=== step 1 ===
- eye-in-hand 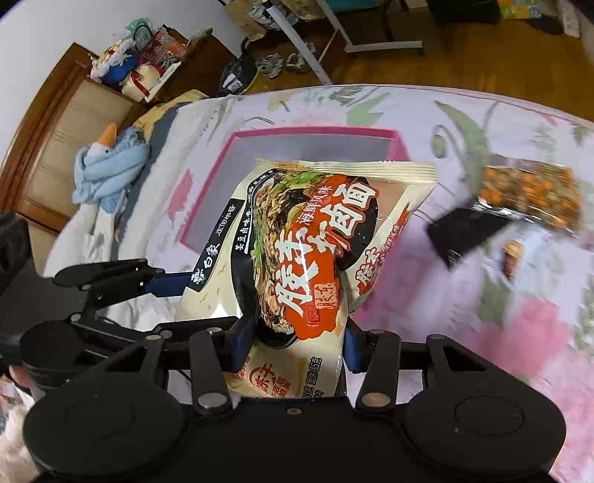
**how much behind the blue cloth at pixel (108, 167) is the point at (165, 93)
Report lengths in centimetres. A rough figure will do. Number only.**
14

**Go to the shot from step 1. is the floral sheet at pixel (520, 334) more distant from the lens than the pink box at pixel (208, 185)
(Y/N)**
N.

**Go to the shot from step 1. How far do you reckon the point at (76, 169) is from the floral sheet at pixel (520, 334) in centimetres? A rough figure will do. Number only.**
129

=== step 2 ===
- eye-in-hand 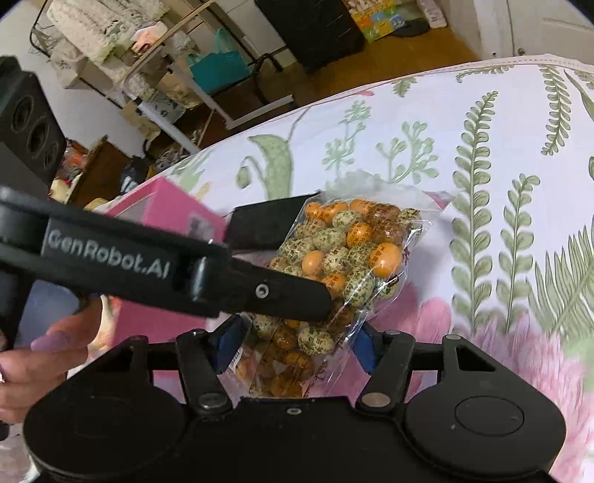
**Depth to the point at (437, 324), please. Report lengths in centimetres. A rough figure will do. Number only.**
18

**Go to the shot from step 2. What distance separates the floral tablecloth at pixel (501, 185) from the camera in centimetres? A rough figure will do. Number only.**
18

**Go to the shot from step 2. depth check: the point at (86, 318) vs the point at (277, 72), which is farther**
point at (277, 72)

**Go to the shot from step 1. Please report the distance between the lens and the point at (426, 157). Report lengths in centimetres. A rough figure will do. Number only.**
34

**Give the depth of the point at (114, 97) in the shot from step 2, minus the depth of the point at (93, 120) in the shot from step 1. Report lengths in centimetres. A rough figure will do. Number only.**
45

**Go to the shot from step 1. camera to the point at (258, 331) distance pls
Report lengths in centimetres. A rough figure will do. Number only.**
14

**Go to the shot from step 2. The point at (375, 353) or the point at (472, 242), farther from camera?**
point at (472, 242)

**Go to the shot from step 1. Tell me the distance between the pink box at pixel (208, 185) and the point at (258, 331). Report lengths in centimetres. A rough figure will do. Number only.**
35

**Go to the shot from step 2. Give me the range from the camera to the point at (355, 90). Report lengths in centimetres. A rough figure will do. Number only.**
35

